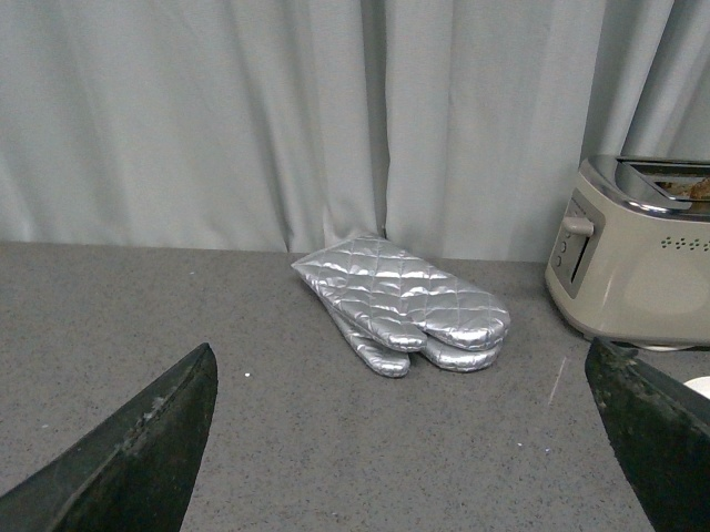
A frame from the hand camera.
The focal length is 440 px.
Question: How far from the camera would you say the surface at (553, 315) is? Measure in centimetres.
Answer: approximately 58.1 centimetres

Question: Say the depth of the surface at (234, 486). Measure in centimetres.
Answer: approximately 36.9 centimetres

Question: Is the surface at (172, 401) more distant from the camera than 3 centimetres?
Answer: yes

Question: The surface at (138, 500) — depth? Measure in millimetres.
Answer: approximately 69 millimetres

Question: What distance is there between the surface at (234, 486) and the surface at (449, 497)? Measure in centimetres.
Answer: approximately 18.0 centimetres

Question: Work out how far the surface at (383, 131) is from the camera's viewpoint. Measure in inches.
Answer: approximately 23.4 inches

